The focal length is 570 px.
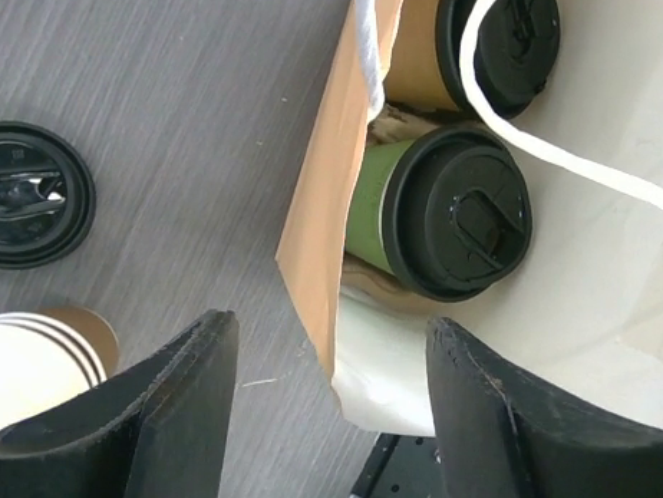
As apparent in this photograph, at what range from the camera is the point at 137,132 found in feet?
1.242

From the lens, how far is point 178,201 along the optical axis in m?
0.386

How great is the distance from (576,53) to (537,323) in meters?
0.131

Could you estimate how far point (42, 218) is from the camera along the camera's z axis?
13.15 inches

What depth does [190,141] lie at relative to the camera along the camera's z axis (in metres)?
0.384

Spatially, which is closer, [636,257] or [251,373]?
[636,257]

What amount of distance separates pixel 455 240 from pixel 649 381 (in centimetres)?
11.1

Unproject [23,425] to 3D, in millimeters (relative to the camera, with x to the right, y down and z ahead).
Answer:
(-43, 24, 78)

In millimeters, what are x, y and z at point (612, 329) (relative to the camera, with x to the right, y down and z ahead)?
(103, 29, 202)

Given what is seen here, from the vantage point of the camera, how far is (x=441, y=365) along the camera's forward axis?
127 millimetres

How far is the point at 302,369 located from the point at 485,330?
0.168 meters

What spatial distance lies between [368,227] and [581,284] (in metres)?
0.103

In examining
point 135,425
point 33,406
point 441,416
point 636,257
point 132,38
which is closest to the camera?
point 135,425

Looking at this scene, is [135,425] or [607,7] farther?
[607,7]

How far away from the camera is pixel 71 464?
0.058 m

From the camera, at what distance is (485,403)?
90 millimetres

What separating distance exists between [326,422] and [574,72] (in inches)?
11.25

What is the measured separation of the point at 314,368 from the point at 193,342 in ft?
0.978

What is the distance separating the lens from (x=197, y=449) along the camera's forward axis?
0.355 ft

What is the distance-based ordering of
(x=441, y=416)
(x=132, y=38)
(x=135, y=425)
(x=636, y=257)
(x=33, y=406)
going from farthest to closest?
(x=132, y=38) → (x=33, y=406) → (x=636, y=257) → (x=441, y=416) → (x=135, y=425)

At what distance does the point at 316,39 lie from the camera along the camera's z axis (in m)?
0.390

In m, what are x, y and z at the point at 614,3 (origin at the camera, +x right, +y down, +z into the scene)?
(0.125, -0.108, 0.244)

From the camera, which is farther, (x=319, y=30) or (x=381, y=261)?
(x=319, y=30)
